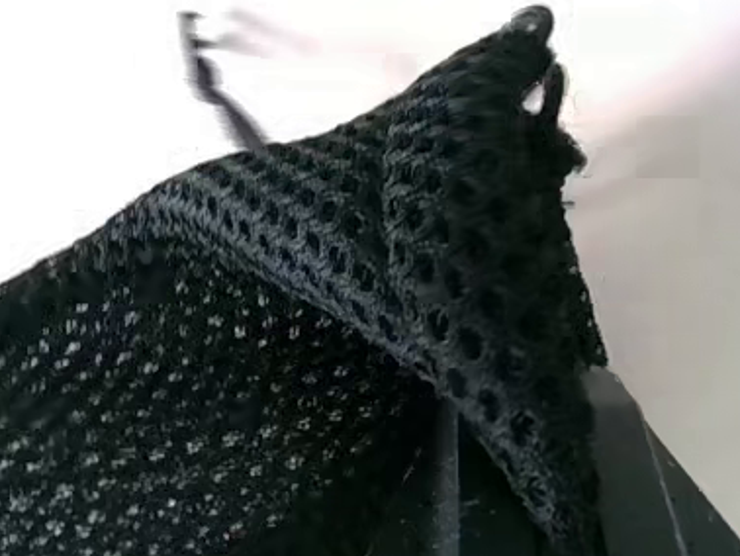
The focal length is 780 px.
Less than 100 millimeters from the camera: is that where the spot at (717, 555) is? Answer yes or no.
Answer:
Yes.
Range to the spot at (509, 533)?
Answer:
~59 millimeters.
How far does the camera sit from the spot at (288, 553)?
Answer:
~84 millimeters.
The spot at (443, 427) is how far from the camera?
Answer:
~71 millimeters.
